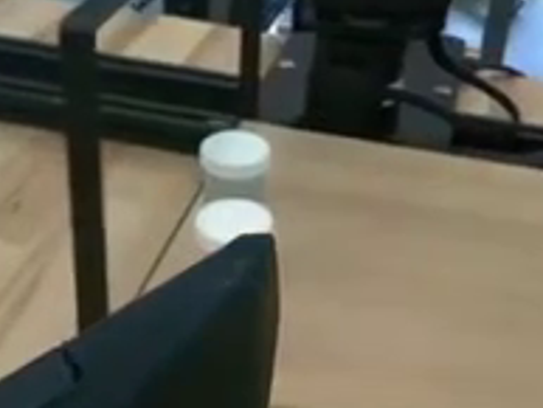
[request] What is the distance between the camera and pixel (462,125)?
[reply] Maybe 54 cm.
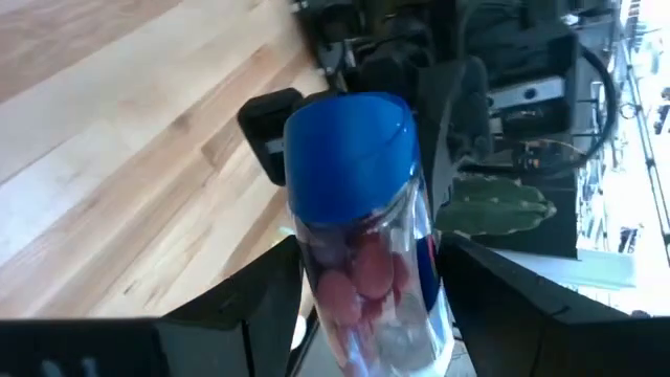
[request] What is the distance between the camera and pixel (653,225)?
[reply] Maybe 244 cm.
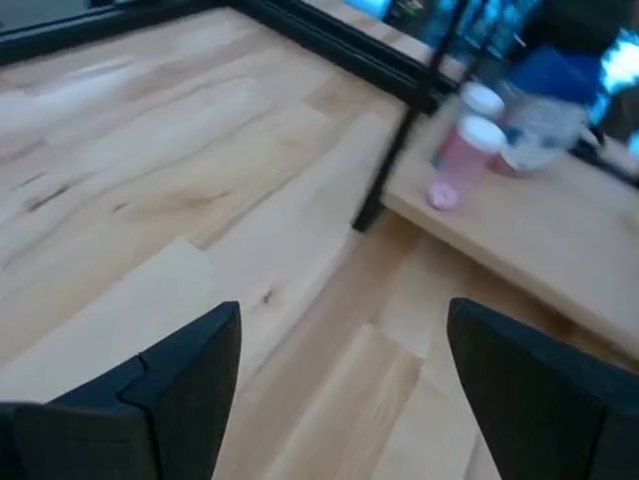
[request] What is the distance between the camera and pixel (109,290)?
[reply] Maybe 24 cm.
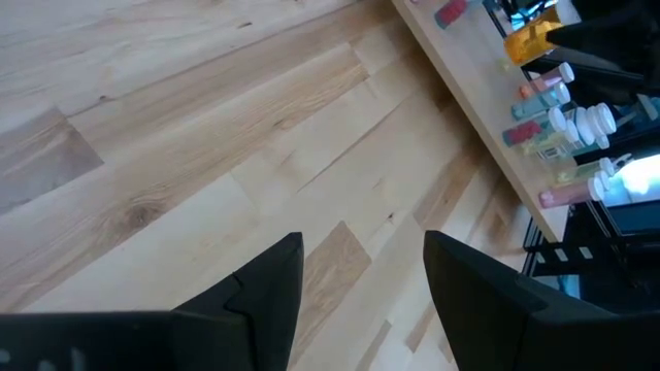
[request] What is the distance between the camera and pixel (456,290)?
[reply] Maybe 8 cm.
